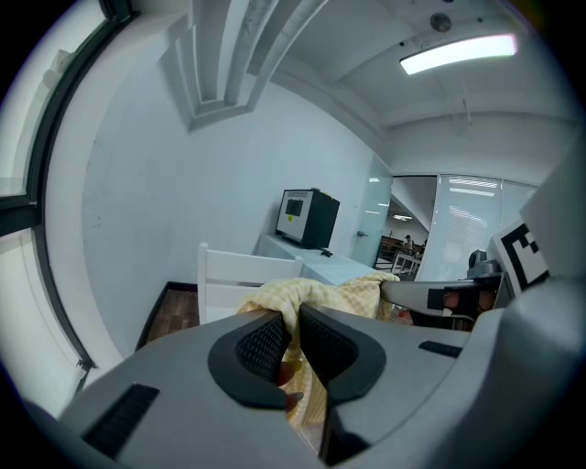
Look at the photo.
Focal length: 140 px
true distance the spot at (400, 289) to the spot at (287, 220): 117.6 cm
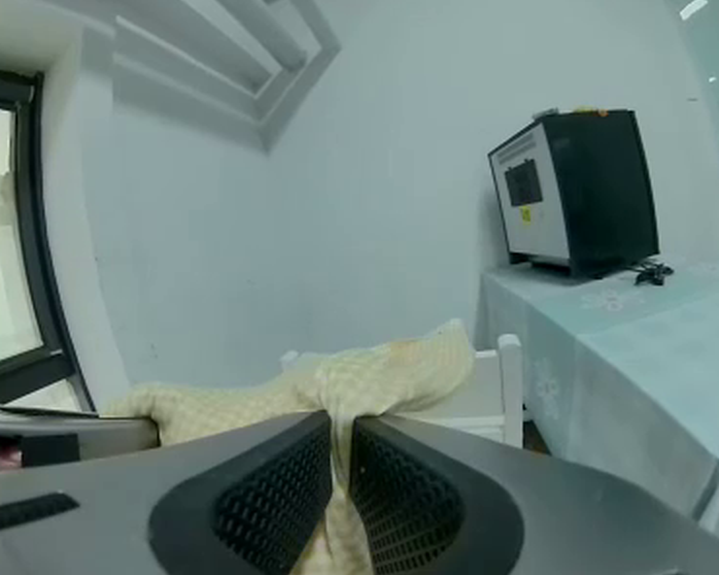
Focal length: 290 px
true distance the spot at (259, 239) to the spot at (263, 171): 41.4 cm
